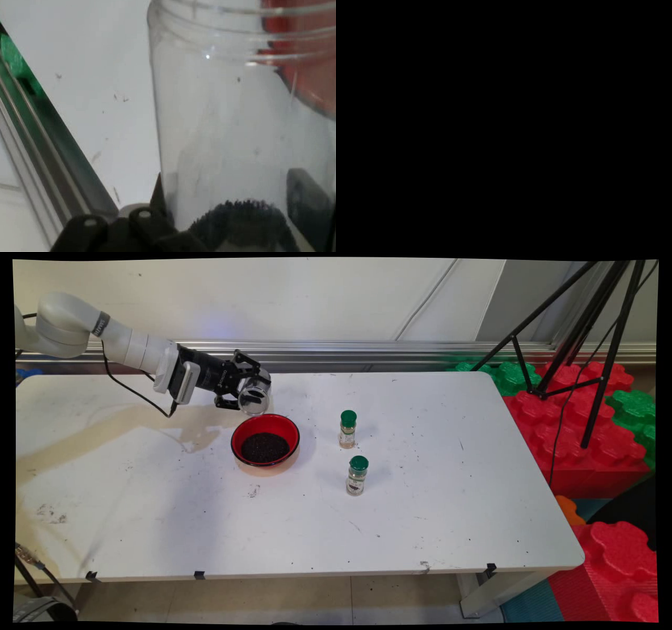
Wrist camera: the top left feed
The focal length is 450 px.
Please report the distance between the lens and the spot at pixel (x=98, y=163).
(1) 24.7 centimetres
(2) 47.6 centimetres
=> (2) 47.6 centimetres
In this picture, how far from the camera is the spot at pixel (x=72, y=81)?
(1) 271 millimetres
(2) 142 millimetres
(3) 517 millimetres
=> (3) 517 millimetres
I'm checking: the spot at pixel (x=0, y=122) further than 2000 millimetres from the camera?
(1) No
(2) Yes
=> (1) No
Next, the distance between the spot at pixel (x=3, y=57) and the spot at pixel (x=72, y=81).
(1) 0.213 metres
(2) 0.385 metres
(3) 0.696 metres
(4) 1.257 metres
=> (2) 0.385 metres
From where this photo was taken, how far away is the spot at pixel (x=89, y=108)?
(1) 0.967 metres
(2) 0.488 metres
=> (2) 0.488 metres
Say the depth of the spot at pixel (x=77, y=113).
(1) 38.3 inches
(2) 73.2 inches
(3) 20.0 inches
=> (3) 20.0 inches
